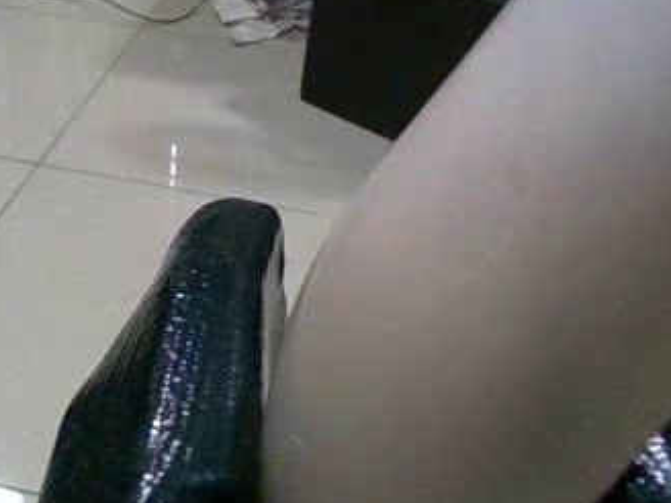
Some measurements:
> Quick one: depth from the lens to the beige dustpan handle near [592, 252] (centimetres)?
6.0
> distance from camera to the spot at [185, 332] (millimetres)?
65
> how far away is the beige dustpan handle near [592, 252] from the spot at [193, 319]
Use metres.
0.030
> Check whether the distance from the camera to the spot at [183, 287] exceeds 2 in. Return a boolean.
true
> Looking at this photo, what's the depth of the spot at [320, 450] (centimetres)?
6.0
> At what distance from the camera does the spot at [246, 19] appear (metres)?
1.507
